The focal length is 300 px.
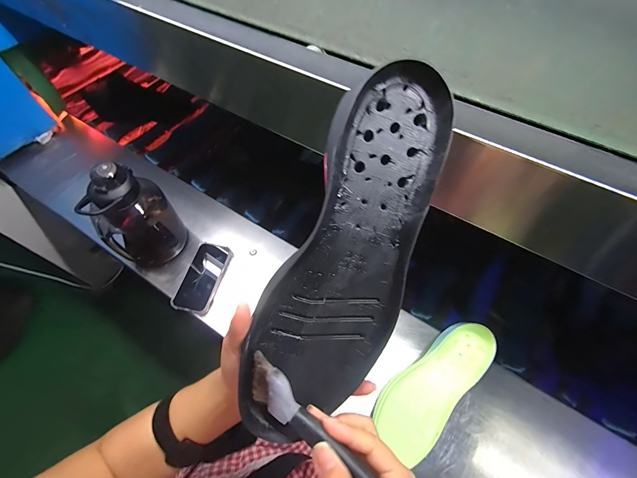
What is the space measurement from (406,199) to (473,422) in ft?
1.555

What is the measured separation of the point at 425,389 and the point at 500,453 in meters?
0.149

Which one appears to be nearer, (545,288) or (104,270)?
(545,288)

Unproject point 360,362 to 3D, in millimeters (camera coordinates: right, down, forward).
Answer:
(36, 107, 255)

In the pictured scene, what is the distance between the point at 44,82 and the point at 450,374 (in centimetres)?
125.3

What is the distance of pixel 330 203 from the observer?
0.226m

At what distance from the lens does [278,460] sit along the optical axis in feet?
1.303

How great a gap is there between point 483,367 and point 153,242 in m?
0.684

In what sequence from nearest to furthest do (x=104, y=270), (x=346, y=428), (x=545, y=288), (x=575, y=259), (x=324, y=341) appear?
(x=346, y=428)
(x=324, y=341)
(x=575, y=259)
(x=545, y=288)
(x=104, y=270)

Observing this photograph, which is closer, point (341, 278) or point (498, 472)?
point (341, 278)

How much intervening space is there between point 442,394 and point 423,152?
43.5cm

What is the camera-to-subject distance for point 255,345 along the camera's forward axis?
242mm

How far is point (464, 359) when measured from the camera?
0.525 m

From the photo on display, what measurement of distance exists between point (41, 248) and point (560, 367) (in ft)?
5.041

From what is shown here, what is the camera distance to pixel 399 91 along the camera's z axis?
0.747 ft

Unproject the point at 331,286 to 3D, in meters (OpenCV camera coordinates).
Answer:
(0.011, 0.040, 0.249)

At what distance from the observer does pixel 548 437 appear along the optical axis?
1.607 feet

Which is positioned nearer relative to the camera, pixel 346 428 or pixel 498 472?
pixel 346 428

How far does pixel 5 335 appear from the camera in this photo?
61.14 inches

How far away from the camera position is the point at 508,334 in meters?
0.665

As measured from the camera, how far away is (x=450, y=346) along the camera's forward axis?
1.777 feet

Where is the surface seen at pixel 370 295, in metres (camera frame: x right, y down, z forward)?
(0.045, 0.049, 0.255)

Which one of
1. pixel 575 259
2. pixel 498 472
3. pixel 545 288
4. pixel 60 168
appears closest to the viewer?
pixel 498 472
